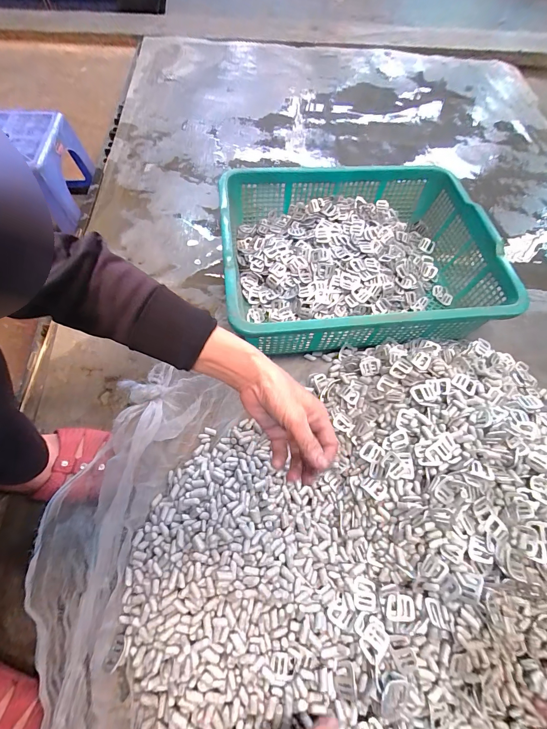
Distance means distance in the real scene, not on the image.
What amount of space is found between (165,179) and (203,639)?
0.88m

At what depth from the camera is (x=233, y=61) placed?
110.3cm

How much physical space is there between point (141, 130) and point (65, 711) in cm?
113.0

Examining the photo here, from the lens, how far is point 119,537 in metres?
0.40

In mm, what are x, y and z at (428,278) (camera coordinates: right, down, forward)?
(332, -185, 676)

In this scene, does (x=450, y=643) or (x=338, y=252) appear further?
(x=338, y=252)

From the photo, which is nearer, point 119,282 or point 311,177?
point 119,282

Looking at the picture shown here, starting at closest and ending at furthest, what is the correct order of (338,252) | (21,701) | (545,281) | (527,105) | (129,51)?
(21,701) < (338,252) < (545,281) < (527,105) < (129,51)

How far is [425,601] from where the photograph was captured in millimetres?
368

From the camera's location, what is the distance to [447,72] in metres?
1.32

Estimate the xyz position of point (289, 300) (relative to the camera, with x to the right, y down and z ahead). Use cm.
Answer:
(2.9, -11.5, 57.2)

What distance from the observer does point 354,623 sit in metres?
0.37

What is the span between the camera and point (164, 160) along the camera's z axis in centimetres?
81.5

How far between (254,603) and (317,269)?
20.13 inches

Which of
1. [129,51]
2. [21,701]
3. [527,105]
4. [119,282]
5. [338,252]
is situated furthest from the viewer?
[129,51]

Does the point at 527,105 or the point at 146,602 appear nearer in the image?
the point at 146,602

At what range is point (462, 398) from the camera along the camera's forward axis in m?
0.46

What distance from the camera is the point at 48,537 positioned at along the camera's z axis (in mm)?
367

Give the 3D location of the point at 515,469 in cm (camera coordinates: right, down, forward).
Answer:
(32.8, 14.3, 42.9)

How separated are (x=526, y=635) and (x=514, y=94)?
6.592 feet

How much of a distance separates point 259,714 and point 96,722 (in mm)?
176

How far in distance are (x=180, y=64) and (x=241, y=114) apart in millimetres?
473

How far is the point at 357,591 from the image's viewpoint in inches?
15.23
